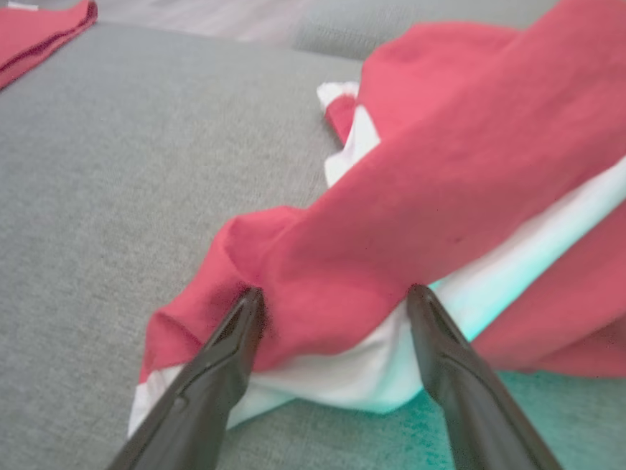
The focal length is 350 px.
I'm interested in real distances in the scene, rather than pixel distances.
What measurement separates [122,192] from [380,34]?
16.17 inches

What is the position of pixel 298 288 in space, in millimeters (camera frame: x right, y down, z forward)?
(-4, 15, 101)

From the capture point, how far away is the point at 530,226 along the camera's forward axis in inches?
4.18

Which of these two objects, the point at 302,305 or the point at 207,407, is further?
the point at 302,305

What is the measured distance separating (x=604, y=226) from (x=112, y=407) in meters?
0.159

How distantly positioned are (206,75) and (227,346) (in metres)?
0.217

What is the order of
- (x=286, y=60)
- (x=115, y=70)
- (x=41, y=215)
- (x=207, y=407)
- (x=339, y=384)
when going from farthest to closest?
1. (x=286, y=60)
2. (x=115, y=70)
3. (x=41, y=215)
4. (x=339, y=384)
5. (x=207, y=407)

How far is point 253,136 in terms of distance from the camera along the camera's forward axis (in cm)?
19.2

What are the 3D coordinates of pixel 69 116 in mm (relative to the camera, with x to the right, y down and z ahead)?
(-133, -65, 204)

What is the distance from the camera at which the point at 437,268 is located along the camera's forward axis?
106mm

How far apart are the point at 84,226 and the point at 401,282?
0.127 m

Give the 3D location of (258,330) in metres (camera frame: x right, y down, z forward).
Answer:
(-0.015, 0.026, 0.097)

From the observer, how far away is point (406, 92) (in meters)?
0.142

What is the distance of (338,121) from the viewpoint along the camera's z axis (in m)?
0.184

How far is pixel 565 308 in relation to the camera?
0.101m

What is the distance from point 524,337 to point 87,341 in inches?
5.42

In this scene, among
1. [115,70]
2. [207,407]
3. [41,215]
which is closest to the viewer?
[207,407]

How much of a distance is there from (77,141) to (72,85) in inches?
2.77

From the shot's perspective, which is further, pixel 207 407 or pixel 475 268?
pixel 475 268

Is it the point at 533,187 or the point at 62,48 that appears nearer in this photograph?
the point at 533,187

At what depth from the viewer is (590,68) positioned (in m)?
0.111

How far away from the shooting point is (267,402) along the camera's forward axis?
98mm

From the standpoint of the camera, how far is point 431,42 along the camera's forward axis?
0.148 m
